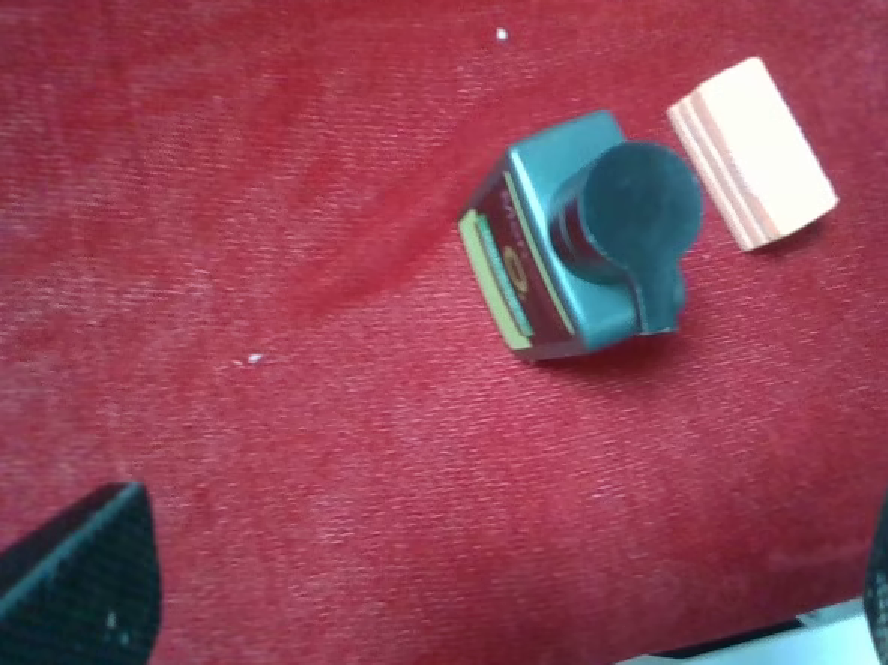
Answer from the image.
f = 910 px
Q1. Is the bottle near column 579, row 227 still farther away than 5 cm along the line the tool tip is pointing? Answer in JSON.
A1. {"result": true}

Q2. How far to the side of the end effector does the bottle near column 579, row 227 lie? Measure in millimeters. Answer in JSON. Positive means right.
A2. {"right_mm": 19}

